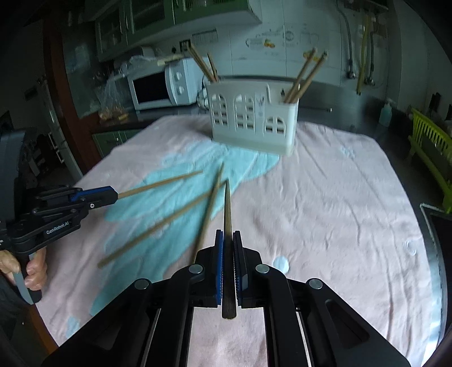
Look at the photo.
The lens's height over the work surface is 18.4 centimetres.
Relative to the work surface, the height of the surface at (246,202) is 0.0 centimetres.
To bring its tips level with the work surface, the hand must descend 7.0 centimetres.
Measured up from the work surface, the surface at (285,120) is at 7.3 centimetres.
